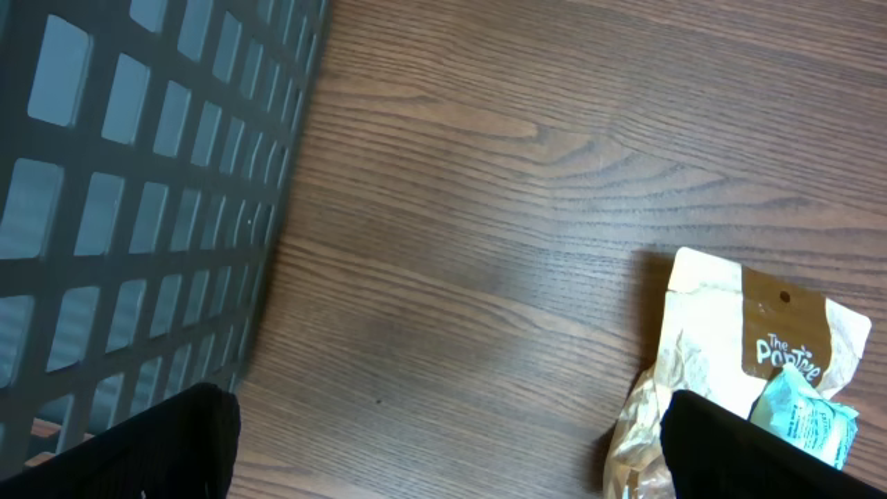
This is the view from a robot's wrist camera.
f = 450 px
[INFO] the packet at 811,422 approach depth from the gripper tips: 10.2 cm
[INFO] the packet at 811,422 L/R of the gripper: Right
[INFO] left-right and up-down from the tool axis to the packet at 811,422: Right: 19.5 cm, down: 11.3 cm
